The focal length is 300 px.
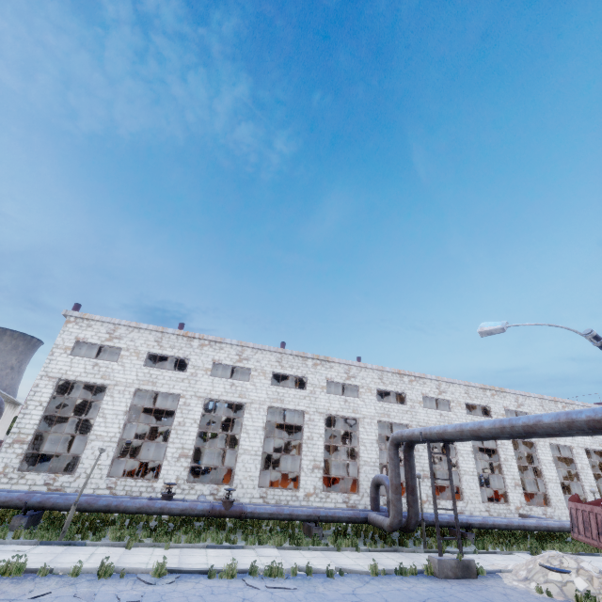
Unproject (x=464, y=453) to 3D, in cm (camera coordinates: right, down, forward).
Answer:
(1364, 1277, 2516)

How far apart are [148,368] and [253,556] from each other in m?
13.5

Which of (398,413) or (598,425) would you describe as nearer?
(598,425)

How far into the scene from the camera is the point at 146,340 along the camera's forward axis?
21469mm

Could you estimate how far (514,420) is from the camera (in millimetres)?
10023

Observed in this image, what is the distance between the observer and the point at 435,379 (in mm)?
27172

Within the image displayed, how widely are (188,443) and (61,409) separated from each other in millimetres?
10660

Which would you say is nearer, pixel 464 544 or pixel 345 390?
pixel 464 544

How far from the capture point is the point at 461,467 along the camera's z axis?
24562 mm

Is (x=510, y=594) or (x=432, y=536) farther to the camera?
(x=432, y=536)

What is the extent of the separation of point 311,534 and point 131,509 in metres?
8.97

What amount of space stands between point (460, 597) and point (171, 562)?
9785 millimetres

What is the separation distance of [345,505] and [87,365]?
19.7m

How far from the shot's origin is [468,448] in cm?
2552

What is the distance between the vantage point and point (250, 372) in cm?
2284

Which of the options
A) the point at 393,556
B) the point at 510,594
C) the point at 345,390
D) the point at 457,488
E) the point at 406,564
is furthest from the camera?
the point at 345,390

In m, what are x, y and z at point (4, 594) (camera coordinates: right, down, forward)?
(-7.32, 7.22, 7.42)

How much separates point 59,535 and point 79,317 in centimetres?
1321

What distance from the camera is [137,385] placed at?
20.1m

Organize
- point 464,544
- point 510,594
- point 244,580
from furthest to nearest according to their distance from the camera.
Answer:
point 464,544 → point 510,594 → point 244,580

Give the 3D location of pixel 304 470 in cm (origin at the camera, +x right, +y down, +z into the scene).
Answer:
(23, 1179, 2091)

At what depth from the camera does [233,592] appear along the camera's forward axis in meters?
8.70

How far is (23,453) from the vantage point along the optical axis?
55.7ft
